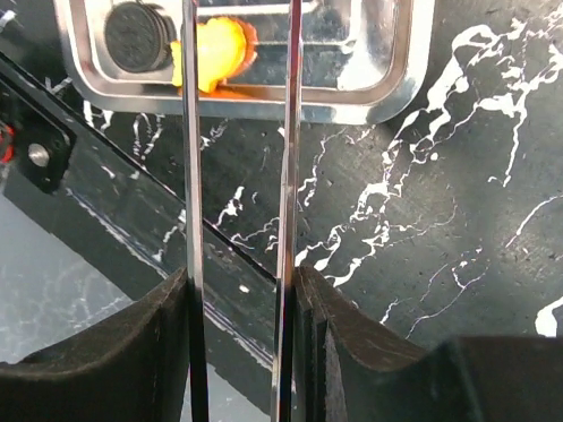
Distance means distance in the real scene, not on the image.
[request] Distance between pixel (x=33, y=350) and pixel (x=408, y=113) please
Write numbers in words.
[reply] Four hundred eighty-nine millimetres
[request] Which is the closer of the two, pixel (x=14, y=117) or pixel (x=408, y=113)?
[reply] Pixel (x=408, y=113)
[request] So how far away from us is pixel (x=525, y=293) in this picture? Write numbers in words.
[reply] Two hundred eighty-two millimetres
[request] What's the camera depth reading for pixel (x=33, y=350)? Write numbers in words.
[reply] Five hundred six millimetres
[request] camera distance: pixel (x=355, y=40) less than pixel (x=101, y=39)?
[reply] Yep
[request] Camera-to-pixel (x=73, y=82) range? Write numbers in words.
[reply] Three hundred thirty-eight millimetres
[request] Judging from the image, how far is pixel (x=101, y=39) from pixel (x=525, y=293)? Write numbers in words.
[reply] Three hundred forty-one millimetres
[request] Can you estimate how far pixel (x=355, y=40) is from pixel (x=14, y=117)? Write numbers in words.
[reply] Two hundred ninety-eight millimetres
